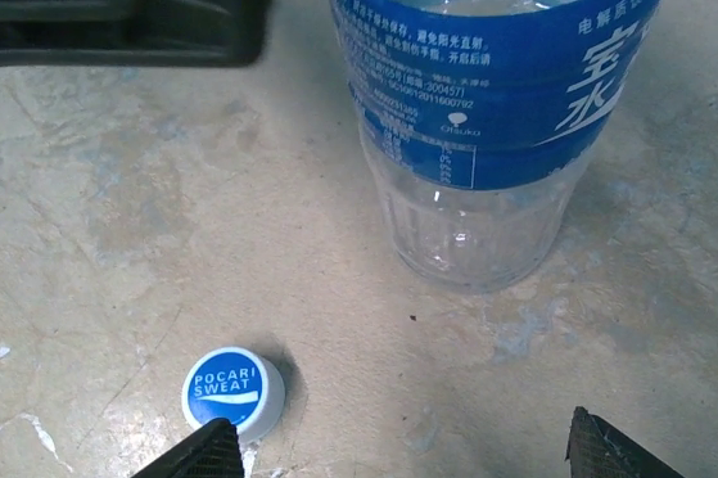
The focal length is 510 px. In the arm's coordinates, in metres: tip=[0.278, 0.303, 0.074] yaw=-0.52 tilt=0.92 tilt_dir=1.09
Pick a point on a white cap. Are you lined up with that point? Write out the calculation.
White cap: pixel (231, 384)
Spot straight below the gripper: (418, 468)
Offset right in the picture ≈ -0.058 m
Offset up in the picture ≈ 0.025 m
Picture right, in the arm's axes = (cos(yaw), sin(yaw)) = (cos(-0.52), sin(-0.52)) = (0.868, -0.497)
Picture up, in the arm's axes = (-sin(yaw), cos(yaw)) = (0.497, 0.868)
Move = offset right · picture right + offset up · picture up = -0.058 · (0.868, -0.497) + 0.025 · (0.497, 0.868) = (-0.038, 0.051) m
New position = tip + move = (0.278, 0.303) + (-0.038, 0.051) = (0.240, 0.354) m
Length of the move = √((-0.038)² + 0.051²) = 0.064 m
Lined up (within 0.02 m)? 0.064 ≥ 0.02, so no
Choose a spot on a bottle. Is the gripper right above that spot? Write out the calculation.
Bottle: pixel (488, 70)
Spot straight below the gripper: (418, 468)
Offset right in the picture ≈ 0.017 m
Offset up in the picture ≈ 0.055 m
Picture right, in the arm's axes = (cos(yaw), sin(yaw)) = (cos(-0.52), sin(-0.52)) = (0.868, -0.497)
Picture up, in the arm's axes = (-sin(yaw), cos(yaw)) = (0.497, 0.868)
Move = offset right · picture right + offset up · picture up = 0.017 · (0.868, -0.497) + 0.055 · (0.497, 0.868) = (0.042, 0.039) m
New position = tip + move = (0.278, 0.303) + (0.042, 0.039) = (0.320, 0.342) m
Length of the move = √(0.042² + 0.039²) = 0.057 m
Lined up (within 0.02 m)? 0.057 ≥ 0.02, so no
